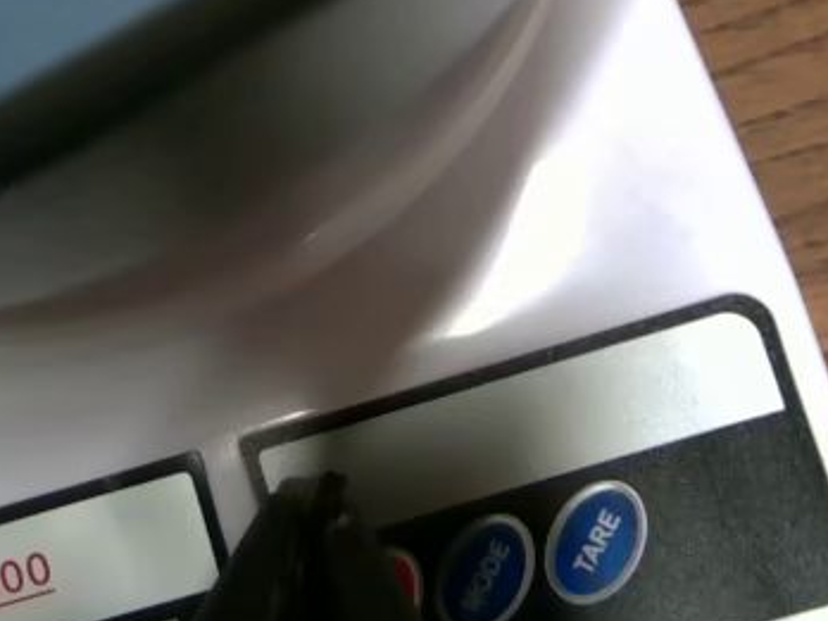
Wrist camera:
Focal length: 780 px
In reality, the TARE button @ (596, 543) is 0.4 inches wide.
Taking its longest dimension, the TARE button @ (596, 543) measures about 0.6 inches.
